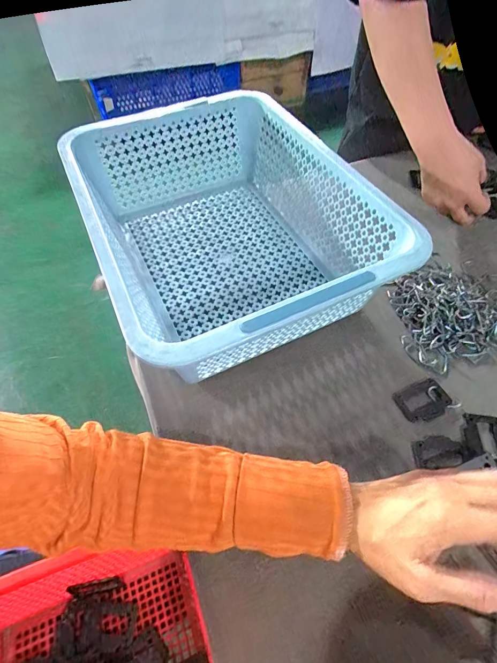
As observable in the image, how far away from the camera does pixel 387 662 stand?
0.802 feet

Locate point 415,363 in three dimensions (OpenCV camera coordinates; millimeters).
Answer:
(188, 36, 382)

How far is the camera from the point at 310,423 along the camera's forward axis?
1.132 ft

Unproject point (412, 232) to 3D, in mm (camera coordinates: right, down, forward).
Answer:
(161, -97, 333)

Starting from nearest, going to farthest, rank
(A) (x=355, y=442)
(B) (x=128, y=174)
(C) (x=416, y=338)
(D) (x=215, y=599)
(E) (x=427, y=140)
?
(D) (x=215, y=599) < (A) (x=355, y=442) < (C) (x=416, y=338) < (E) (x=427, y=140) < (B) (x=128, y=174)

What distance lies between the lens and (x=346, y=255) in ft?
1.399

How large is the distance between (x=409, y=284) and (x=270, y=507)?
0.337 meters

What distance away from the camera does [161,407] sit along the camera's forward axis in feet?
1.173

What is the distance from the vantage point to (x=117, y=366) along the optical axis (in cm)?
119.5

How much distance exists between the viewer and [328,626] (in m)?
0.258

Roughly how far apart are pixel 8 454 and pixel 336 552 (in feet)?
0.743

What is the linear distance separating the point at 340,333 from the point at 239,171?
0.362 m

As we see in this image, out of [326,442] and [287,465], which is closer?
[287,465]

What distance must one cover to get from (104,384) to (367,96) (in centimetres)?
108.9

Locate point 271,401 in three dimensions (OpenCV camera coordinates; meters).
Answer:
(0.024, 0.074, 0.359)

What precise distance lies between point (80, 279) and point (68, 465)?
1303 millimetres

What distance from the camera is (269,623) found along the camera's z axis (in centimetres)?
26.2

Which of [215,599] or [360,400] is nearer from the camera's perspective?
[215,599]

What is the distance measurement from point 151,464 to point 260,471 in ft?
0.274

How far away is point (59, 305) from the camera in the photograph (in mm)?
1304

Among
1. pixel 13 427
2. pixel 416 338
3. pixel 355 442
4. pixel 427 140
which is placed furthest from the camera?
pixel 427 140

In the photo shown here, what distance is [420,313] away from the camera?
0.414 m

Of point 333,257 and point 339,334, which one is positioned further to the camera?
point 333,257
